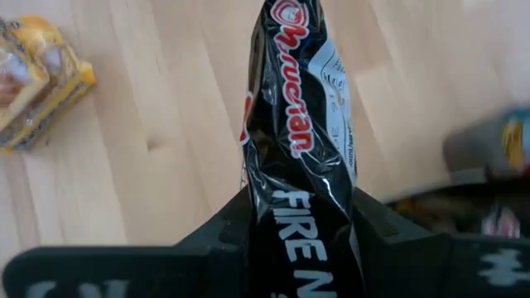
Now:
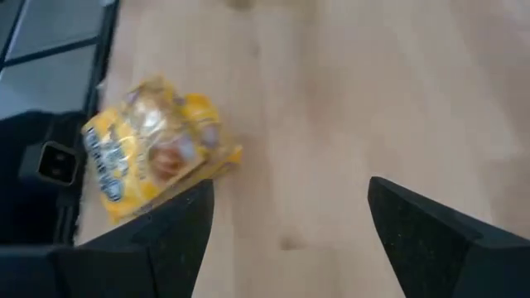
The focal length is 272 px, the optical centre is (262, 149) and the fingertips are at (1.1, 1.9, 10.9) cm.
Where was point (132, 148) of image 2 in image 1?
out of view
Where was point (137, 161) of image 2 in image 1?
out of view
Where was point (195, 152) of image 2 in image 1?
[33, 74]
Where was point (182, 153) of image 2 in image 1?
[17, 76]
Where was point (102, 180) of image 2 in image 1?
out of view
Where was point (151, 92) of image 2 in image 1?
out of view
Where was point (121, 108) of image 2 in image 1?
out of view
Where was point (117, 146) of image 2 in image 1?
out of view
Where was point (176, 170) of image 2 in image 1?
[17, 94]
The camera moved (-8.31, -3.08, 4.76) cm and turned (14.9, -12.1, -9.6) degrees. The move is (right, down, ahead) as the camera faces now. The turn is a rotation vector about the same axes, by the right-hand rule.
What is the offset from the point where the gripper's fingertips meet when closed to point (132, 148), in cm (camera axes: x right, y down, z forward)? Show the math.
In image 1: out of view, so can't triangulate
Estimated depth ≈ 26.2 cm
Right of the camera ≈ -12.7 cm
Down from the camera ≈ -0.1 cm
From the fingertips = (right, down, depth) - fingertips = (-12.7, -0.1, 26.2) - (1.1, 1.9, 10.9) = (-13.8, -2.0, 15.3) cm
Would the fingertips close on that exact spot? no
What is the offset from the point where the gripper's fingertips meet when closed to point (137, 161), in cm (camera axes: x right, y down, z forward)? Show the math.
In image 1: out of view, so can't triangulate
Estimated depth ≈ 25.8 cm
Right of the camera = (x - centre x) × depth / focal length = (137 - 262) × 25.8 / 272 = -11.9 cm
Down from the camera = (y - centre y) × depth / focal length = (161 - 149) × 25.8 / 272 = 1.1 cm
From the fingertips = (right, down, depth) - fingertips = (-11.9, 1.1, 25.8) - (1.1, 1.9, 10.9) = (-13.0, -0.8, 14.9) cm
Would the fingertips close on that exact spot? no
